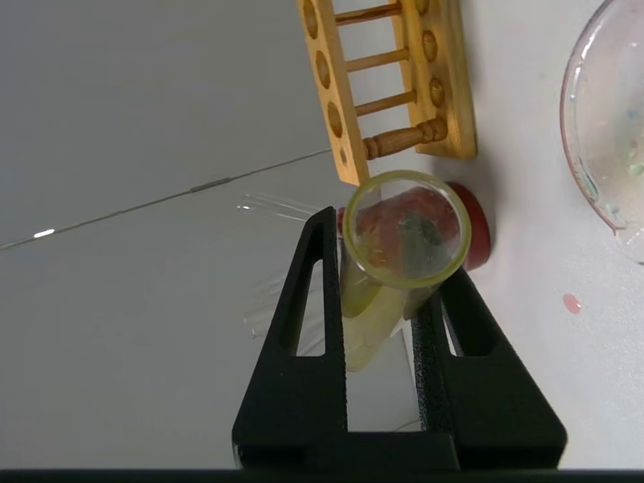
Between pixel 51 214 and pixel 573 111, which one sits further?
pixel 51 214

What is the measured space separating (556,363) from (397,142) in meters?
0.178

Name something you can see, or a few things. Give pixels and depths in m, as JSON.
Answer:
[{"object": "small pink drop", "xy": [571, 303], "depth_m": 0.246}, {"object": "container", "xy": [606, 181], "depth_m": 0.157}]

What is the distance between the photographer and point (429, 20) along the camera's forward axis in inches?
10.50

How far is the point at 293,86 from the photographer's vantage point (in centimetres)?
45.5

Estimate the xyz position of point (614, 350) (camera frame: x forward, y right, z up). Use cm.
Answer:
(22.7, 15.7, -5.8)

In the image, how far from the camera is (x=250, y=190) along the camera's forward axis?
0.471 meters

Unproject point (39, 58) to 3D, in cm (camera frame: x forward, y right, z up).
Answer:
(38.6, -25.1, 16.3)

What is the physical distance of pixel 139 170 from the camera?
434mm

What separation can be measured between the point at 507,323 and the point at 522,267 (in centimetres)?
6.0

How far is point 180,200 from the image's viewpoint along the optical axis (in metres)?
0.453

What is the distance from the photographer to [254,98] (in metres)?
0.447

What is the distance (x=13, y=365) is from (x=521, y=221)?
1.627ft

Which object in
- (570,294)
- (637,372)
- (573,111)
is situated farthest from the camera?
(570,294)

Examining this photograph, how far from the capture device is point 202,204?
46.1 centimetres

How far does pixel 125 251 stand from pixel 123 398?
17.3 centimetres

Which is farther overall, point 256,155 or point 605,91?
point 256,155

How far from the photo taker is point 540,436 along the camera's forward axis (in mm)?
66
